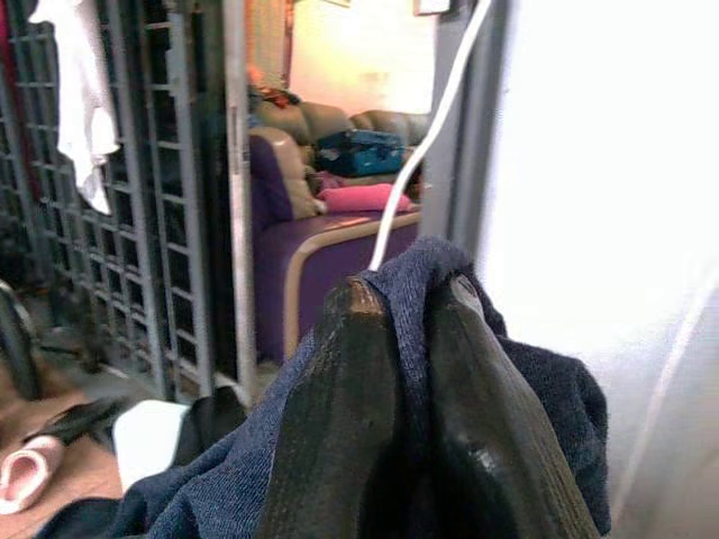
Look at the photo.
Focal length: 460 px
- Please compare the surface at (513, 247) and the surface at (630, 280) and say which is nearer to the camera. Tell me briefly.
- The surface at (630, 280), I think.
- Please compare the surface at (558, 381) and the surface at (93, 151) and say which is nearer to the camera. Tell me briefly.
- The surface at (558, 381), I think.
- Please compare the surface at (594, 33) and the surface at (211, 325) and say which is nearer to the camera. Tell me briefly.
- The surface at (594, 33), I think.
- I need to know: is the surface at (248, 250) over 300 centimetres from the camera? Return a boolean.
- false
- What's the 3D distance the surface at (93, 151) to the surface at (248, 250)? Give it in cm. Tell me briefly.
- Just about 46.7 centimetres.
- Determine the distance from the surface at (558, 381) to the surface at (594, 33). Give it in cm. Answer in a sentence.
- It's about 55.8 centimetres.
